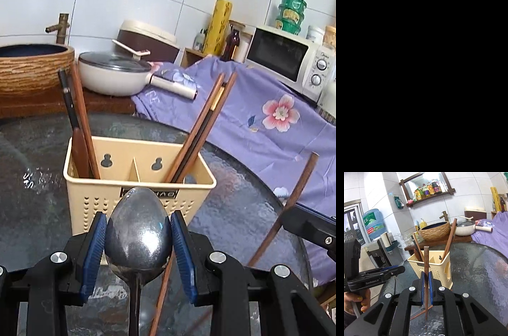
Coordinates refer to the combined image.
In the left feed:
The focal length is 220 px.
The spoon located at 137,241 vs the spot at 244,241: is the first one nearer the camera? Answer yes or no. yes
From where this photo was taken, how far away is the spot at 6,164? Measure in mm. 345 mm
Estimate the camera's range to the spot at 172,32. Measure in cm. 110.0 cm
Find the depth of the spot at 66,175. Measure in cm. 16.4 cm
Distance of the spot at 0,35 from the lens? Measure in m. 0.638 m
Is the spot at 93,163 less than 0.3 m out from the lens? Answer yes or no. yes
